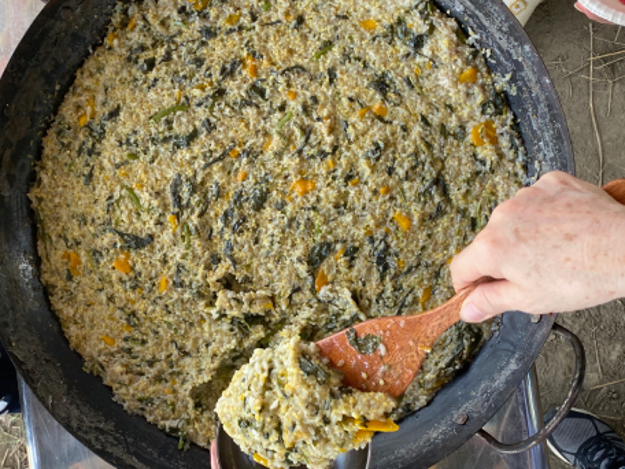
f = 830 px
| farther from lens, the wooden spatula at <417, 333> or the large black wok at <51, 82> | large black wok |
